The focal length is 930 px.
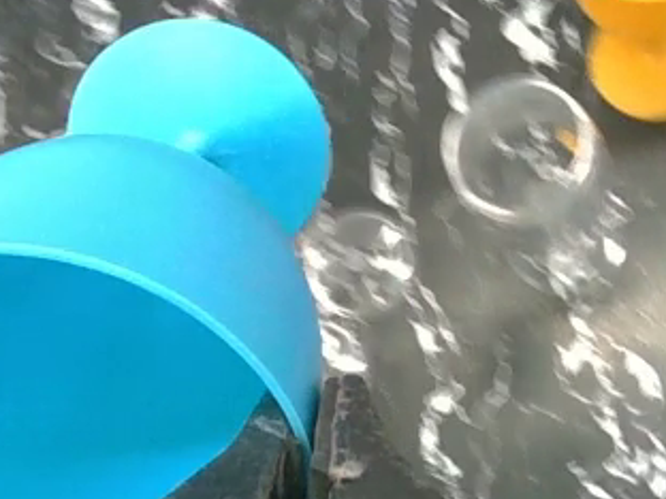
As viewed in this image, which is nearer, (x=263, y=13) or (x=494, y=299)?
(x=494, y=299)

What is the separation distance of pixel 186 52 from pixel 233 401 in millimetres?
113

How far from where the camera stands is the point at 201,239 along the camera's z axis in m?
0.133

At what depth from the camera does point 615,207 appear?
0.536 m

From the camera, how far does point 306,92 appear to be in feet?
0.855

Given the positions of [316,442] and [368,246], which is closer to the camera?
[316,442]

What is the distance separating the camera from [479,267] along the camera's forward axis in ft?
1.825

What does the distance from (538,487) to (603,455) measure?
0.040m

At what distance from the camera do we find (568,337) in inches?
20.85

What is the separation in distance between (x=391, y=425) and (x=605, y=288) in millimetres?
150

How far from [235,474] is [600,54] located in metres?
0.503

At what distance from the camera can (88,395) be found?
182mm

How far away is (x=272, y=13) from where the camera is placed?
2.100 ft

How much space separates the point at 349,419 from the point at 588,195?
45.2cm

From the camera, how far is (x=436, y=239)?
0.569 m

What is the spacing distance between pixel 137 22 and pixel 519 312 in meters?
0.347

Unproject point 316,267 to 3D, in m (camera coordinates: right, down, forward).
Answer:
(-0.009, 0.012, 0.592)

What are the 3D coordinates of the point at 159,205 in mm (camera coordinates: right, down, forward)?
(-25, -6, 136)

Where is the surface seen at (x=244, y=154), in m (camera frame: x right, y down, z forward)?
(-0.024, -0.026, 0.259)

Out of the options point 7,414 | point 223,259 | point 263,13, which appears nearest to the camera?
point 223,259

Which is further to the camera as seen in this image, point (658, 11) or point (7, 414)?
point (658, 11)

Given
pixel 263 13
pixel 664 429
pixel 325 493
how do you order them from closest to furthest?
pixel 325 493 → pixel 664 429 → pixel 263 13

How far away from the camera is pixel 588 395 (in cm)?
52.0
